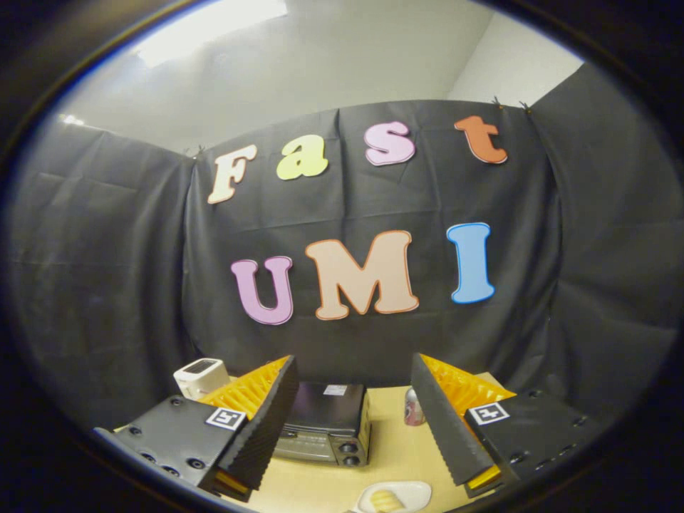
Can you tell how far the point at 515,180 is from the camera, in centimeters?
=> Along the camera's viewing axis, the point at 515,180 is 64.1 cm out.
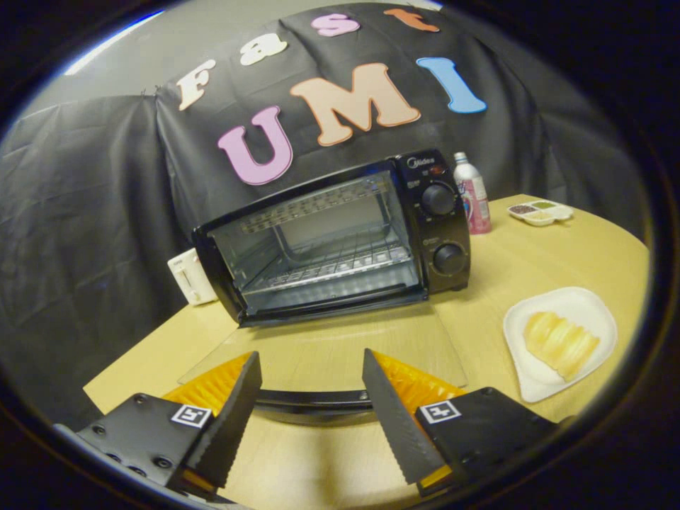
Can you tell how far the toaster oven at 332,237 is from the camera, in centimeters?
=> Along the camera's viewing axis, the toaster oven at 332,237 is 50.2 cm out.
